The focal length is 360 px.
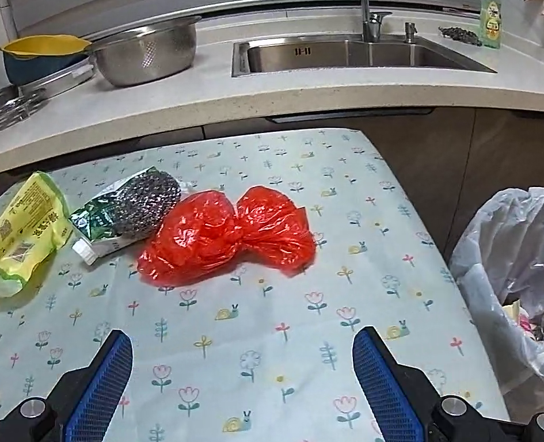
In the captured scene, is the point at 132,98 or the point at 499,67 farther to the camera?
the point at 499,67

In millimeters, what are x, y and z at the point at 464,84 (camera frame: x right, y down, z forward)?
(346, -245, 536)

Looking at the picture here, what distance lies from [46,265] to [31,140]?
0.323m

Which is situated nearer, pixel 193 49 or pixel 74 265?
pixel 74 265

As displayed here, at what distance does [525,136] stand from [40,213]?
2.878 feet

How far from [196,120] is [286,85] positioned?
0.154 metres

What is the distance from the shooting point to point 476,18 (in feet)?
3.145

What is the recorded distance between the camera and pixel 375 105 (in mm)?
549

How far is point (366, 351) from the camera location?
104 millimetres

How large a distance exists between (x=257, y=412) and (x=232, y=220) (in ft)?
0.535

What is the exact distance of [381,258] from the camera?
317 millimetres

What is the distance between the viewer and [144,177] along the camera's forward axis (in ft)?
1.160

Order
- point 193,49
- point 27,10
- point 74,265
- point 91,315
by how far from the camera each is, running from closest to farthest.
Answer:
point 91,315 → point 74,265 → point 193,49 → point 27,10

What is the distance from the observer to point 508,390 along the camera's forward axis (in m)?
0.251

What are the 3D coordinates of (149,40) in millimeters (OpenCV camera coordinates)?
(-239, -372, 630)

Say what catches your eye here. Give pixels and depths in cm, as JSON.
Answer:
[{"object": "steel scouring ball", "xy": [147, 203], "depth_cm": 31.7}, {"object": "flower-print worktop", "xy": [240, 318], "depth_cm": 27.9}, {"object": "red plastic bag", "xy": [226, 233], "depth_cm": 30.7}]

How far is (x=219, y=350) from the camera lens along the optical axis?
0.256 meters

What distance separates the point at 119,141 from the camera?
555 millimetres
